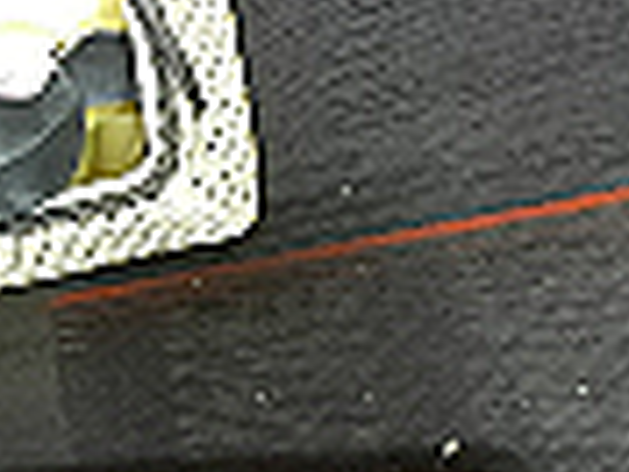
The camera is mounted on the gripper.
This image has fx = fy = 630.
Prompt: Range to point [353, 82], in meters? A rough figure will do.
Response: About 0.51 meters.

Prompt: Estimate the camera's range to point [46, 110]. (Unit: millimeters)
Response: Roughly 323 millimeters.

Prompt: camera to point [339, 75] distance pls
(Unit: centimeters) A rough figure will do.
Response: 51 centimeters, roughly.

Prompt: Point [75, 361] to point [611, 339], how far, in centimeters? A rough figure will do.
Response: Around 42 centimeters.

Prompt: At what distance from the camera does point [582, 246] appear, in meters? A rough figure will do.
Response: It's 0.47 meters away.

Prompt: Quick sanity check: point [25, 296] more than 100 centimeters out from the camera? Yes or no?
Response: No.

